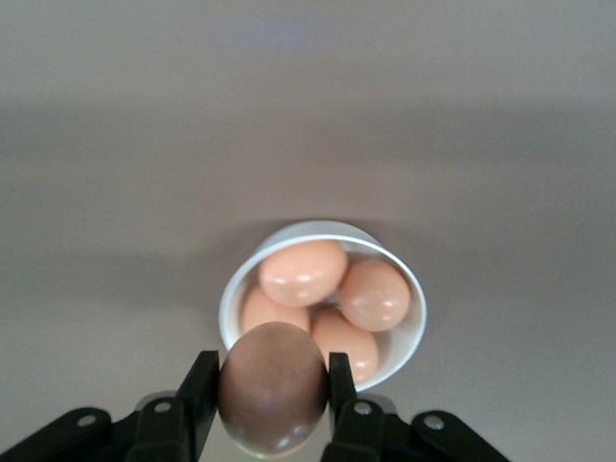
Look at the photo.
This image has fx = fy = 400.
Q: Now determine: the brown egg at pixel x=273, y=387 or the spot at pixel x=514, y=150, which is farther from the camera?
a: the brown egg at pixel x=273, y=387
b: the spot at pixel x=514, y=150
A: b
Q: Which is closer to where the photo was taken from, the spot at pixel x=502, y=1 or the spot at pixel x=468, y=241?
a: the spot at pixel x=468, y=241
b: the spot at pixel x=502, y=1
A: b
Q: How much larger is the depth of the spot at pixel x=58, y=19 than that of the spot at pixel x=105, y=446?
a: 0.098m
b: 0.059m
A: a
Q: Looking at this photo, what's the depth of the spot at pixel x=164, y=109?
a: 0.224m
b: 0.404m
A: a
